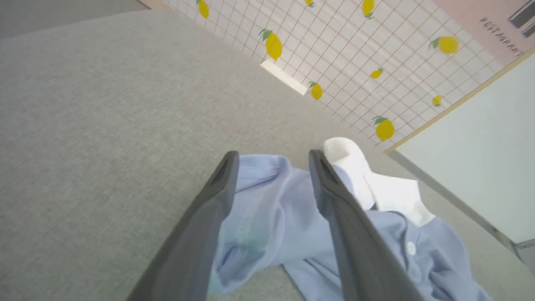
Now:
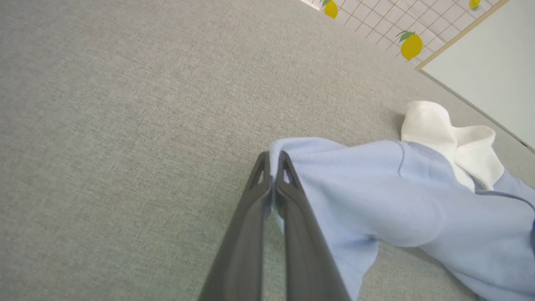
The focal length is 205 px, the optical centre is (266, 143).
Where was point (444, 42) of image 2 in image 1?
[413, 129]
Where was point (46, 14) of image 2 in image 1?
[63, 68]
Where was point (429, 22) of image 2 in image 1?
[400, 112]
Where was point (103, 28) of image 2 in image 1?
[111, 88]
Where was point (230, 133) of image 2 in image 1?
hidden
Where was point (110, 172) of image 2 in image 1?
[76, 224]
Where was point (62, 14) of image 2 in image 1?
[77, 71]
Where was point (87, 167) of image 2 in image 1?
[56, 216]
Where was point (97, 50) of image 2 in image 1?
[99, 106]
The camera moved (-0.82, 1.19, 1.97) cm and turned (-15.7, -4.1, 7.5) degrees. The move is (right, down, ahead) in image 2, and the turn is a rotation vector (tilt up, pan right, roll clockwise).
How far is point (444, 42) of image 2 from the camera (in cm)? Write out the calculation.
Same point in image 1: (413, 129)
Lens distortion: too large to triangulate
Depth by eye ~ 68.2 cm
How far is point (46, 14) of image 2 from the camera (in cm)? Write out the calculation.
Same point in image 1: (63, 68)
Lens distortion: too large to triangulate
Depth by eye ~ 16.6 cm
